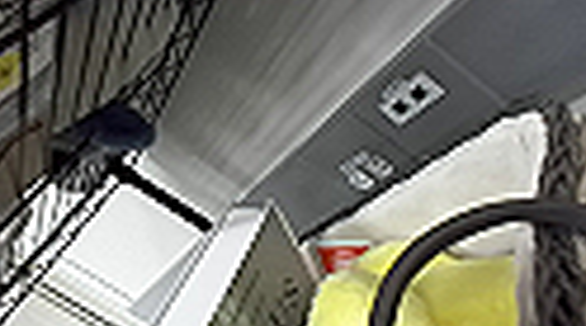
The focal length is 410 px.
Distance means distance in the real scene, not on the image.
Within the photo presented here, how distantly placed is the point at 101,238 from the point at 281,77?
0.868 meters

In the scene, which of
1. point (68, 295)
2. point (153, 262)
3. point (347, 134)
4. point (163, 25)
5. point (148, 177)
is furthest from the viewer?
point (68, 295)

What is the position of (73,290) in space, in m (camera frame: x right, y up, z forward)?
(-1.277, -0.743, 2.438)

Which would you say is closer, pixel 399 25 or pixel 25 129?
pixel 25 129

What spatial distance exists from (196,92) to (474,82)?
39.8 centimetres

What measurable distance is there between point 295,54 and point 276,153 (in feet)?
0.610

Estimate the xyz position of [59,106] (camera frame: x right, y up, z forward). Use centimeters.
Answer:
(-18.8, 4.6, 33.6)

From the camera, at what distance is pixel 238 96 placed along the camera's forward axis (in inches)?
23.58

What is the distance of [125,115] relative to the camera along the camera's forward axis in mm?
425

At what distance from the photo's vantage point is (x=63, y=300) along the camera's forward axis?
96.16 inches

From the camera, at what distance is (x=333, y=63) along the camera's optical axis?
49.4 cm

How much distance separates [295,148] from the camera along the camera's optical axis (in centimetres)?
62.2

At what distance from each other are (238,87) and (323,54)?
0.491ft

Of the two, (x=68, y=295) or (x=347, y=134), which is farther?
(x=68, y=295)

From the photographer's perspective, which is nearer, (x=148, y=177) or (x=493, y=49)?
(x=493, y=49)

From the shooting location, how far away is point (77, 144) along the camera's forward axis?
43.4 centimetres

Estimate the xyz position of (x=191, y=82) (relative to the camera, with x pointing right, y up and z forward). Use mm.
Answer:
(-150, 120, 616)

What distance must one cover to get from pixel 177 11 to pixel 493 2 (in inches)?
11.65

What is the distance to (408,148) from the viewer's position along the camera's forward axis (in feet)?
1.554

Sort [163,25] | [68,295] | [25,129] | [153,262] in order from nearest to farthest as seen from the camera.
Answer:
[25,129], [163,25], [153,262], [68,295]

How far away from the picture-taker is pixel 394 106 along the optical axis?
441 millimetres

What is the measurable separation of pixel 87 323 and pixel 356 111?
100.79 inches

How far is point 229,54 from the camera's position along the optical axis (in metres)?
0.549
